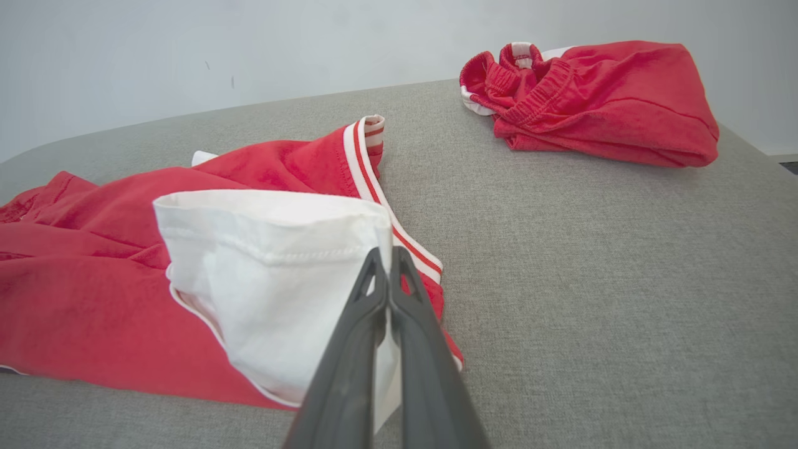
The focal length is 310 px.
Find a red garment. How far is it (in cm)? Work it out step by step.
Position in the image: (600, 100)
Edge pixels: (461, 88), (709, 108)
Apparent size = sqrt((709 - 461)^2 + (108 - 88)^2) = 249 px
Real size: about 17.9 cm
Depth = focal length * real size / apparent size = 310 * 17.9 / 249 = 22.3 cm
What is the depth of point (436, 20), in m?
0.459
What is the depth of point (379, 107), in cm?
33.9
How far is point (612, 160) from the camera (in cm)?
21.6
